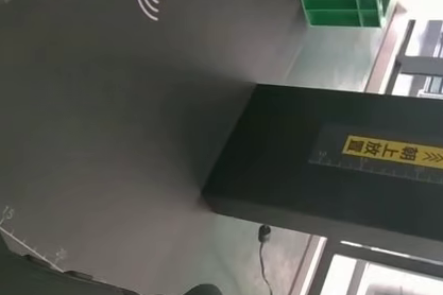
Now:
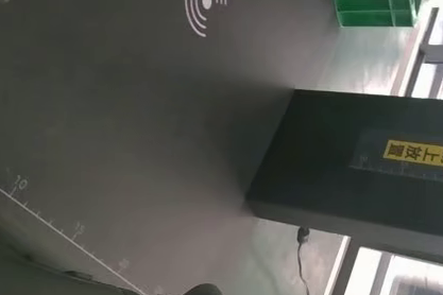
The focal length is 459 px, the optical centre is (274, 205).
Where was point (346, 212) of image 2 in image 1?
[307, 208]
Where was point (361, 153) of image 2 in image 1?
[322, 148]
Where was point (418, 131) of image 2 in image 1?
[379, 127]
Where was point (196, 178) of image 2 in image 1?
[146, 169]
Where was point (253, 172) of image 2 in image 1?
[211, 166]
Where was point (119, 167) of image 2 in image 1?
[56, 150]
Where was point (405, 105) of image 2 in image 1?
[367, 100]
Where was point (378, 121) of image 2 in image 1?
[340, 116]
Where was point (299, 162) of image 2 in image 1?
[258, 157]
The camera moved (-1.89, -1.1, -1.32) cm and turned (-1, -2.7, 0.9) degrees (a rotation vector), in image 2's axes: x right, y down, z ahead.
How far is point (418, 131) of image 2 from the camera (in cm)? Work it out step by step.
In image 1: (379, 127)
Lens distortion: small
Without the rotation = (379, 127) rotated by (1, 2.7, -0.9) degrees = (401, 116)
Parallax in x = 401 − 418 = -17 px
Pixels from centre = 401 − 274 = 127 px
Depth = (focal length × move right − pixels from centre × move ahead) / parallax = (459 × (-1.89) − 127 × (-1.32)) / (-17) = (-867.51 − (-167.64)) / (-17) = -699.87 / (-17) = 41.2 cm
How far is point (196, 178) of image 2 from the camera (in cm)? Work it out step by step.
In image 1: (146, 169)
Lens distortion: small
Without the rotation = (146, 169) rotated by (1, 2.7, -0.9) degrees = (168, 163)
Parallax in x = 168 − 196 = -28 px
Pixels from centre = 168 − 274 = -106 px
Depth = (focal length × move right − pixels from centre × move ahead) / parallax = (459 × (-1.89) − (-106) × (-1.32)) / (-28) = (-867.51 − 139.92) / (-28) = -1007.43 / (-28) = 36.0 cm
